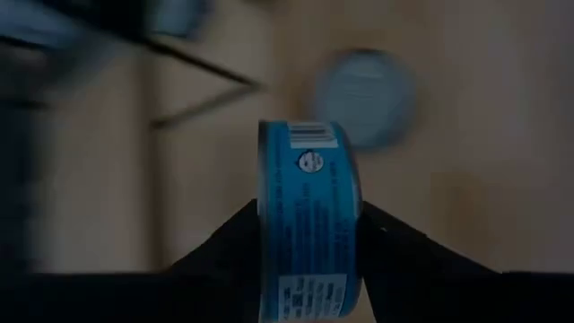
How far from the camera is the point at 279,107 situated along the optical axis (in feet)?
1.07

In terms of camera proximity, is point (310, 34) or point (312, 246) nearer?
point (312, 246)

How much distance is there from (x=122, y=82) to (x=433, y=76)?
53.6cm

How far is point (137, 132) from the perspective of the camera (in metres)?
0.50

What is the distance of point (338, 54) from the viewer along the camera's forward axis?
0.935 ft

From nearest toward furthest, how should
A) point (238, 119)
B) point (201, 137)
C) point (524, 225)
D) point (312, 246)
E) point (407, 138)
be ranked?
point (312, 246)
point (524, 225)
point (407, 138)
point (238, 119)
point (201, 137)

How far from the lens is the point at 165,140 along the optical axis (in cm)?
45.2

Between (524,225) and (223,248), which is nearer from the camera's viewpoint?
(223,248)

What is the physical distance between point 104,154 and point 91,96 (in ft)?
0.50

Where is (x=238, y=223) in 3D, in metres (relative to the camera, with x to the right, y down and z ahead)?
(-0.014, 0.017, 0.081)

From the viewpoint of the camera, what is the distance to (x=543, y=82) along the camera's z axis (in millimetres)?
193

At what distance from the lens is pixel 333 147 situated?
10.1 centimetres

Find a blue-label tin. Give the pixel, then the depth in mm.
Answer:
(307, 220), 91 mm

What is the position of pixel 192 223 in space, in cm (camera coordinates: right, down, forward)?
(-13.4, 8.3, 40.4)

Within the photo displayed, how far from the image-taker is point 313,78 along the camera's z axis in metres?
0.30

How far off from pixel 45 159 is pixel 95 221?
0.36 m

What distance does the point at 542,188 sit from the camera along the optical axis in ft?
0.63

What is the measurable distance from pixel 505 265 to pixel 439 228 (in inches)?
1.86
